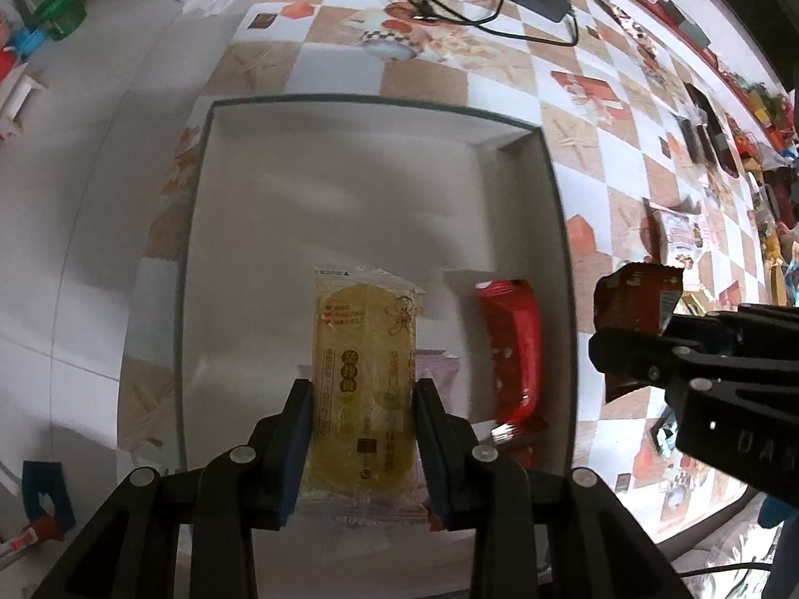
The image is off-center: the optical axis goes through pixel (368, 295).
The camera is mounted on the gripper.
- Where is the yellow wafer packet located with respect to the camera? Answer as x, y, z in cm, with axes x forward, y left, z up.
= 11.8, 0.0, -3.1
